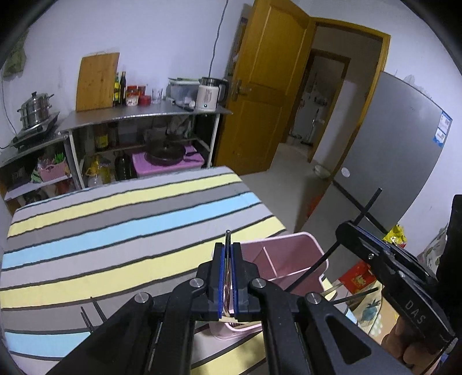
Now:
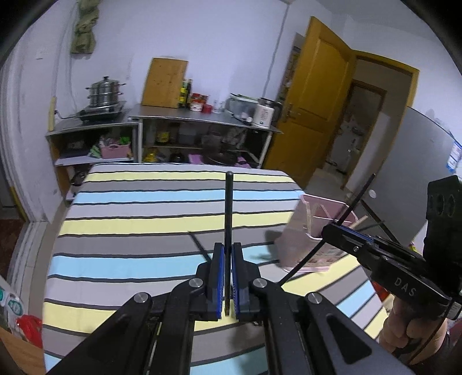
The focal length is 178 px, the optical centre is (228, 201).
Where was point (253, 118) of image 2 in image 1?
[197, 102]
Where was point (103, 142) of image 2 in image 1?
[41, 164]
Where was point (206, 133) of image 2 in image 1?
[149, 127]
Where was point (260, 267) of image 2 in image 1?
hidden
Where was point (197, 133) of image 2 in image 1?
[138, 129]
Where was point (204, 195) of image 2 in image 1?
[109, 234]
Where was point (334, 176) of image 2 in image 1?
[300, 149]
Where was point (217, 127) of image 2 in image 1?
[159, 118]
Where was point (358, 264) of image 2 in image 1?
[334, 294]
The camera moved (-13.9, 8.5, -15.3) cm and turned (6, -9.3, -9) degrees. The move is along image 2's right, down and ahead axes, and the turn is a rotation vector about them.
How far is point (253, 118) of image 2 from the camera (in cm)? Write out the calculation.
Match in image 1: (197, 102)
Lens distortion: too large to triangulate
Estimated depth ~ 129.9 cm
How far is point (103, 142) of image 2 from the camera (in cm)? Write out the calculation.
Match in image 1: (41, 164)
Lens distortion: too large to triangulate
Estimated depth ~ 95.6 cm
